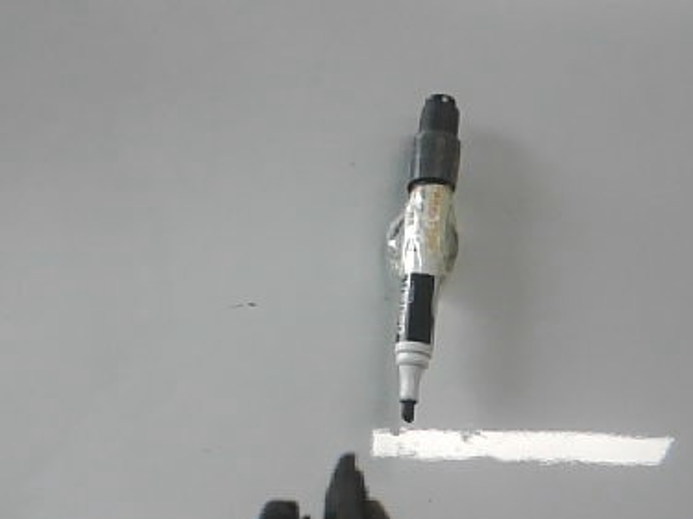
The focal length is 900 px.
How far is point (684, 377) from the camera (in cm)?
37.5
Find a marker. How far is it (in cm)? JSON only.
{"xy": [422, 248], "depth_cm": 35.8}
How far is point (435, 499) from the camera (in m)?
0.36
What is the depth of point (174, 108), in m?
0.40
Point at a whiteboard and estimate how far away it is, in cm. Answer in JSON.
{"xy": [12, 231], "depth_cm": 38.5}
